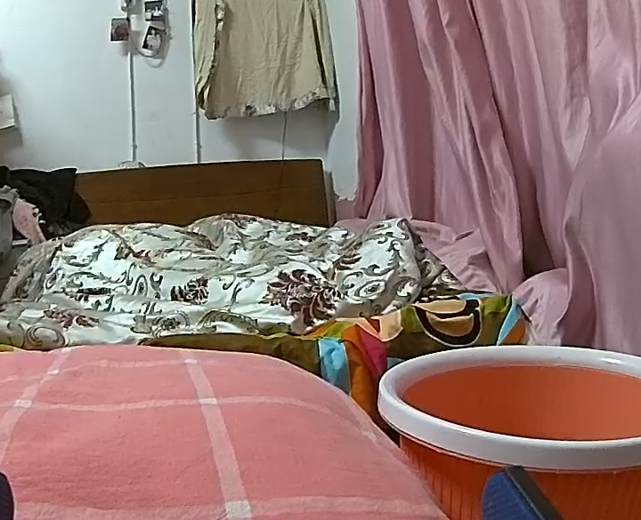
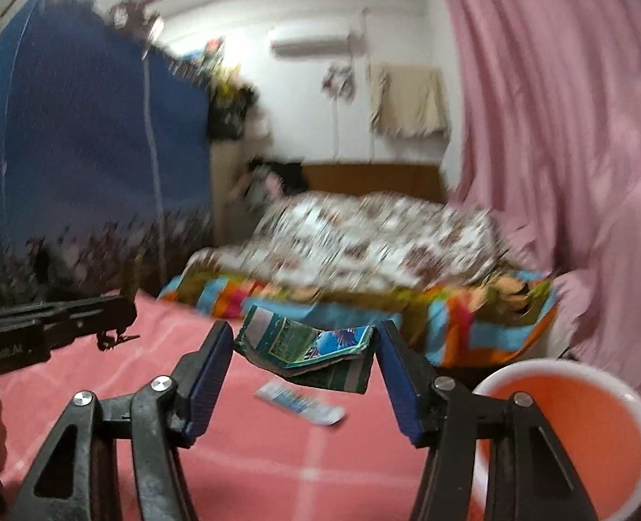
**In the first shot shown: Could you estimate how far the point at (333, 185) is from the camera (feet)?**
9.9 feet

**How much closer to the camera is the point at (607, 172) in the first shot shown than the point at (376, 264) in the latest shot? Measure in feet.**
0.6 feet

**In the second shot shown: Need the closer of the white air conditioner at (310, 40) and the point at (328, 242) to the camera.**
the point at (328, 242)

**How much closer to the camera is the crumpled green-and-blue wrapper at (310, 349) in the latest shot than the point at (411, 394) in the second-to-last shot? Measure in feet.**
1.1 feet

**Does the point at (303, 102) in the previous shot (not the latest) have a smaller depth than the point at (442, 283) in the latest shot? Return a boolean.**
false

